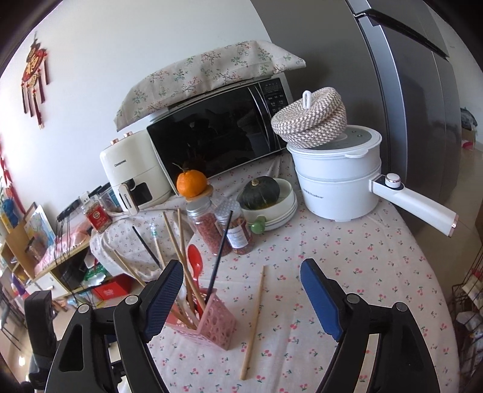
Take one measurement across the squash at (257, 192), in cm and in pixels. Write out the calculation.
Real size ≈ 7.8 cm
Opposite edges: (253, 178), (263, 208)
Size in the image = √((263 − 253)² + (208 − 178)²) = 32 px
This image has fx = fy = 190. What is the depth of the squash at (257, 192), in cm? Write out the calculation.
Depth = focal length × real size / size in the image = 190 × 7.8 / 32 = 46.3 cm
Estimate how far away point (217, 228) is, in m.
0.41
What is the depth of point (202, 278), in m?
0.41
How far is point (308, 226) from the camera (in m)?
0.43
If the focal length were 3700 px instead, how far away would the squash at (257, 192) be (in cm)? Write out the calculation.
Depth = focal length × real size / size in the image = 3700 × 7.8 / 32 = 901.9 cm
